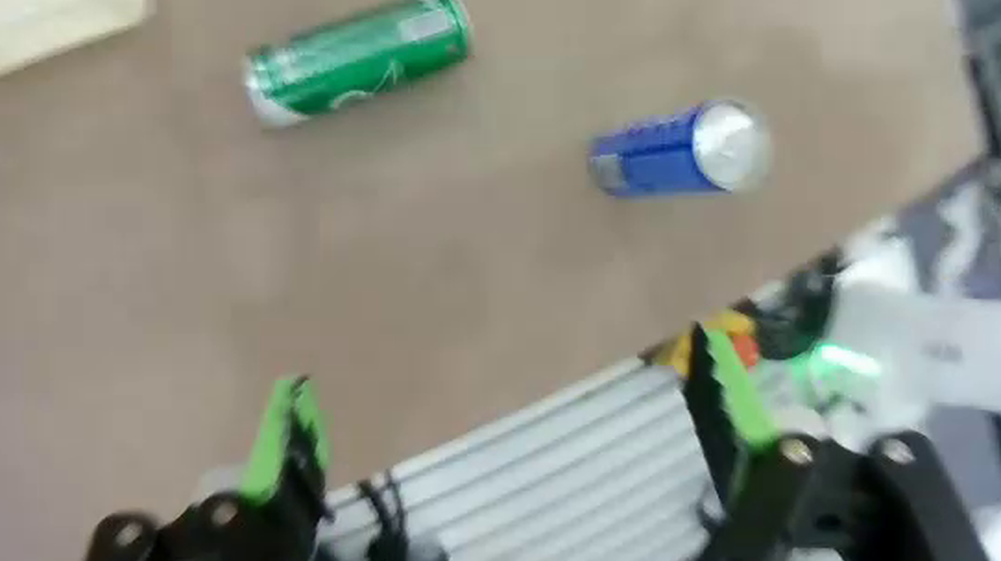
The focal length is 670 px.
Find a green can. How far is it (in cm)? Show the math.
Pixel: (346, 61)
Opposite edges: (249, 96), (466, 17)
Size in pixels = sqrt((466 - 249)**2 + (96 - 17)**2) = 231 px
Physical size ~ 13.7 cm
Depth = focal length * physical size / size in pixels = 670 * 13.7 / 231 = 39.7 cm
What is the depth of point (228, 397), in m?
0.393
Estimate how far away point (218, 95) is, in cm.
40.1
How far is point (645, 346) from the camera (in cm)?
47.3
